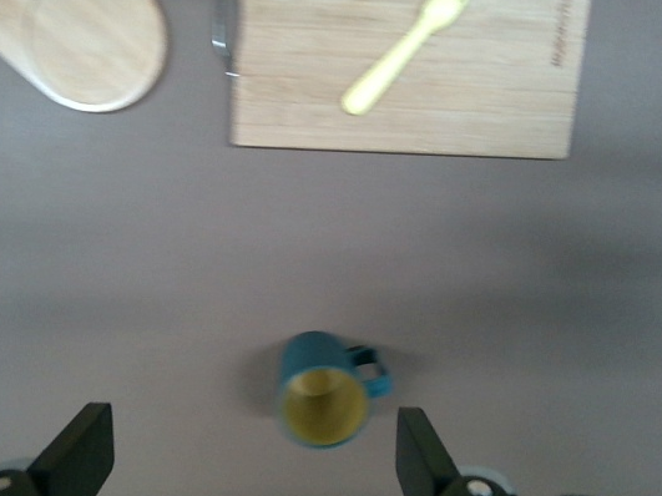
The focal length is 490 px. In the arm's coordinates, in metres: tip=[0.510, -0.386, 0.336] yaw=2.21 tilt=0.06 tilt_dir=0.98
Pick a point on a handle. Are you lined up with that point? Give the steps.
Handle: at (363, 95)
Spot straight below the gripper: (268, 262)
Offset right in the picture ≈ 0.094 m
Offset up in the picture ≈ 0.161 m
Picture right, in the arm's axes = (cos(yaw), sin(yaw)) = (cos(2.21), sin(2.21)) = (-0.597, 0.803)
Picture up, in the arm's axes = (-sin(yaw), cos(yaw)) = (-0.803, -0.597)
Move = offset right × picture right + offset up × picture up = 0.094 × (-0.597, 0.803) + 0.161 × (-0.803, -0.597) = (-0.185, -0.021) m
Goal = tip + move = (0.510, -0.386) + (-0.185, -0.021) = (0.325, -0.407) m
Length of the move = √((-0.185)² + (-0.021)²) = 0.186 m
Lined up (within 0.02 m)? 0.186 ≥ 0.02, so no
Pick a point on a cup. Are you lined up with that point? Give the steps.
Cup: at (324, 398)
Spot straight below the gripper: (268, 262)
Offset right in the picture ≈ 0.055 m
Offset up in the picture ≈ -0.141 m
Picture right, in the arm's axes = (cos(yaw), sin(yaw)) = (cos(2.21), sin(2.21)) = (-0.597, 0.803)
Picture up, in the arm's axes = (-sin(yaw), cos(yaw)) = (-0.803, -0.597)
Move = offset right × picture right + offset up × picture up = 0.055 × (-0.597, 0.803) + (-0.141) × (-0.803, -0.597) = (0.080, 0.128) m
Goal = tip + move = (0.510, -0.386) + (0.080, 0.128) = (0.590, -0.258) m
Length of the move = √(0.080² + 0.128²) = 0.151 m
Lined up (within 0.02 m)? 0.151 ≥ 0.02, so no
